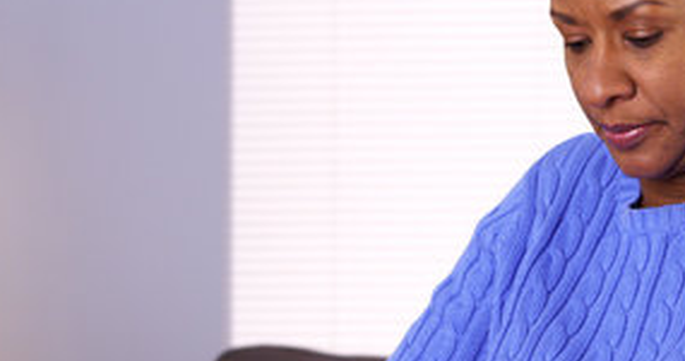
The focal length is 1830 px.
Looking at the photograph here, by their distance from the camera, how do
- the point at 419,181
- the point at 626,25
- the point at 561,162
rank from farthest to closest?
1. the point at 419,181
2. the point at 561,162
3. the point at 626,25

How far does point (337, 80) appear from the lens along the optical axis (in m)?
4.67

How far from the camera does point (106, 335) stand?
4720mm

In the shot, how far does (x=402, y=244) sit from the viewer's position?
15.1 ft

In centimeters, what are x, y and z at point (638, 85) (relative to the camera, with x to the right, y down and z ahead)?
(22, -7, 135)

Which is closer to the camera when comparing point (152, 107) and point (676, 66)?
point (676, 66)

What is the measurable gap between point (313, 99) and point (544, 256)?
10.4ft

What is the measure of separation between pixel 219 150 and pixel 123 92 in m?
0.29

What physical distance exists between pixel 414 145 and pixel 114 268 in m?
0.84

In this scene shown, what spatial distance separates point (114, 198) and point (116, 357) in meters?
0.41

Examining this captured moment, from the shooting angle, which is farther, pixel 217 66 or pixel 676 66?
pixel 217 66

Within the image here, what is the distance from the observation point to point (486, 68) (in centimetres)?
458

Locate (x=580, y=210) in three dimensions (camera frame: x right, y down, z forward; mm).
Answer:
(203, 25, 1553)

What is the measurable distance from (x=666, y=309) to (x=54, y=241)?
11.5ft

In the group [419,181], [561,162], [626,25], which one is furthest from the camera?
[419,181]

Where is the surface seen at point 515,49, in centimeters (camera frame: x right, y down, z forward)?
(43, -33, 458)

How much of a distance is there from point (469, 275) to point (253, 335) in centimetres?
313

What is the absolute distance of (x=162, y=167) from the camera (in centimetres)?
472

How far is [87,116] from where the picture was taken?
475 cm

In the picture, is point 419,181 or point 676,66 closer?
point 676,66

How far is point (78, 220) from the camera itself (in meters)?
4.75

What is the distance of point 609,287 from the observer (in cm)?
146

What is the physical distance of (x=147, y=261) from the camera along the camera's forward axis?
4.71 meters
